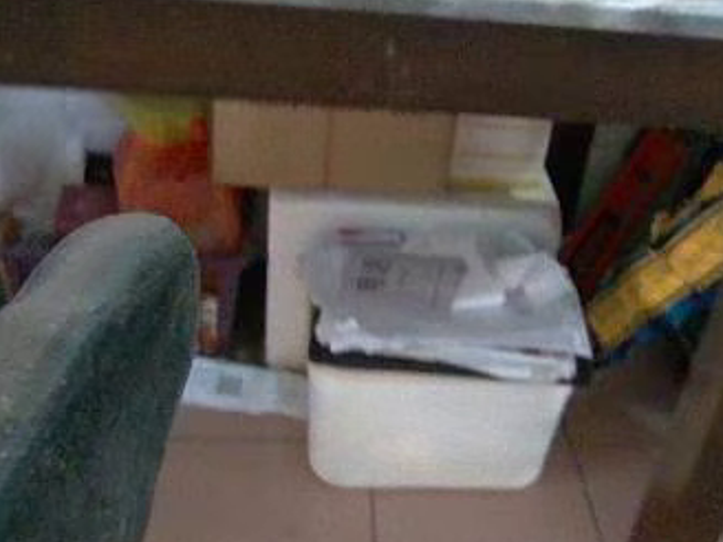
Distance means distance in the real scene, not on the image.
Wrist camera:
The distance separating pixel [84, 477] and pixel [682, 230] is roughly 1.025 m.
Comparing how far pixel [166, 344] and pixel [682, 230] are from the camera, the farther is pixel [682, 230].
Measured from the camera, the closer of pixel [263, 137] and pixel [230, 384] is pixel [263, 137].
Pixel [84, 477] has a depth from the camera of 0.073 m.
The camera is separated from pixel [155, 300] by 0.088 m.
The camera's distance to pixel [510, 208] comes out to 1.128 m.
